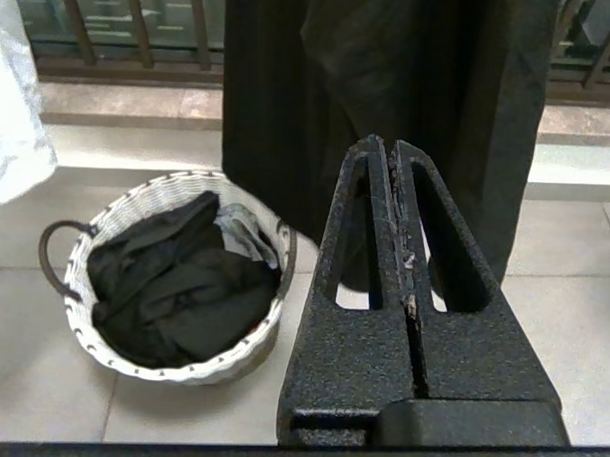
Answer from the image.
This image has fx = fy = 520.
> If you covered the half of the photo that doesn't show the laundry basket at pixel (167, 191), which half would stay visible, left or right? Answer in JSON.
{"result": "left"}
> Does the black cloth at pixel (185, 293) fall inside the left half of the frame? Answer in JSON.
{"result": "yes"}
